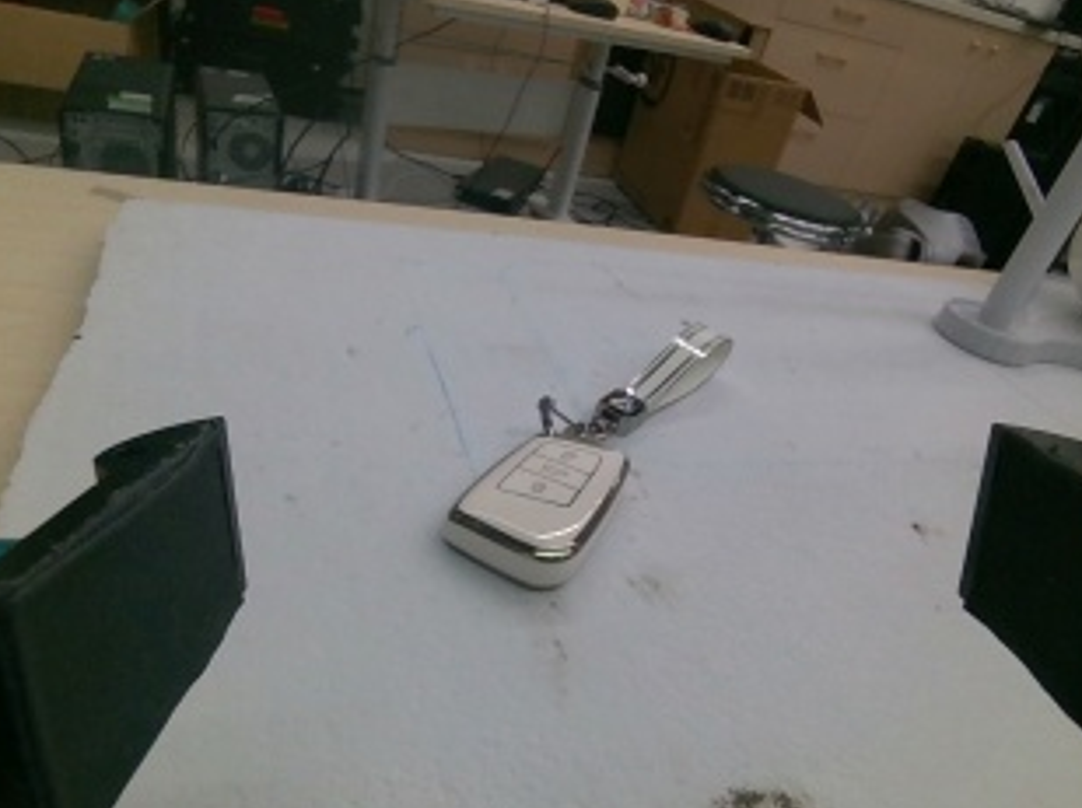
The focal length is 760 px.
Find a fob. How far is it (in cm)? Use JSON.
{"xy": [523, 522], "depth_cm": 22.2}
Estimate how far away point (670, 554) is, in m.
0.249
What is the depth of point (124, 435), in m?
0.238
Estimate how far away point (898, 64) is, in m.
2.720
